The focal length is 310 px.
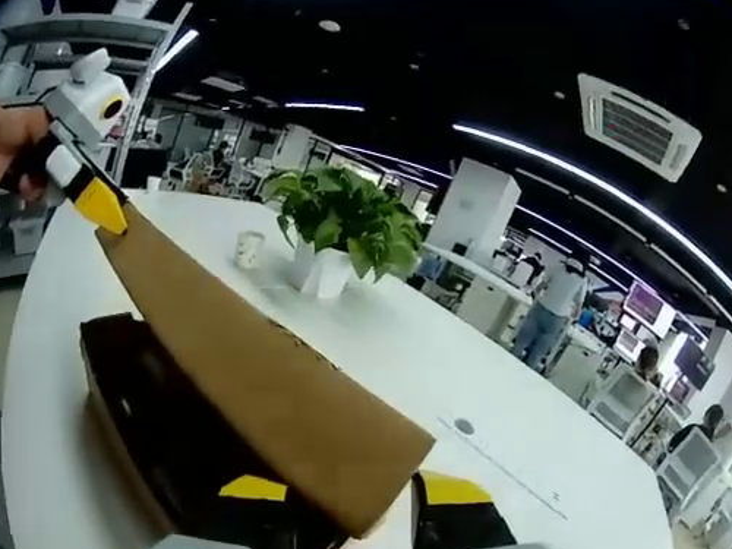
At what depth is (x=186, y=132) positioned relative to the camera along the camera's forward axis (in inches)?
205.92

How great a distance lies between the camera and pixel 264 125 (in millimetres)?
6138

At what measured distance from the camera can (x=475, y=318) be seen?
309.0cm

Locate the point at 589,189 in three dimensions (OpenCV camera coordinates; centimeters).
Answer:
(345.4, -149.5, 378.0)

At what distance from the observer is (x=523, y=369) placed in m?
0.85

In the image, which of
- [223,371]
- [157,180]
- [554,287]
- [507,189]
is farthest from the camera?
[507,189]

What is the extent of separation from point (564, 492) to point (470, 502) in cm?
50.8

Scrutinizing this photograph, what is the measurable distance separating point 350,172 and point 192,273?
0.50 meters

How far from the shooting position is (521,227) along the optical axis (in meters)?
6.02

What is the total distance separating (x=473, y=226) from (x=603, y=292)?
321.8cm

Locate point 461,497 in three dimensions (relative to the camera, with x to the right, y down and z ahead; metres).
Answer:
(0.032, 0.069, 0.076)

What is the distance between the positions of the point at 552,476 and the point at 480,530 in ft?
1.73

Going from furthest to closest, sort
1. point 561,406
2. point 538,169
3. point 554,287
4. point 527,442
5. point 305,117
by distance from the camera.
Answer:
point 305,117 → point 538,169 → point 554,287 → point 561,406 → point 527,442

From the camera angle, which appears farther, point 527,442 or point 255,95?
point 255,95

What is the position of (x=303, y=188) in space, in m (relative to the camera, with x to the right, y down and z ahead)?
(-0.132, -0.192, 0.647)

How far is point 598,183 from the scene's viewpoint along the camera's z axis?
2.96m

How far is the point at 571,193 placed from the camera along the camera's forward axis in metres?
4.26

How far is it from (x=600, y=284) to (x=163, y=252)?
6982mm

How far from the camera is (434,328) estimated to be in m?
0.85

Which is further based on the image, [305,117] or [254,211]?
[305,117]

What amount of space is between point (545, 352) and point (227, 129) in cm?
698.3

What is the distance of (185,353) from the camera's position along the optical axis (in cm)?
10.7

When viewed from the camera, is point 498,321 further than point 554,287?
Yes
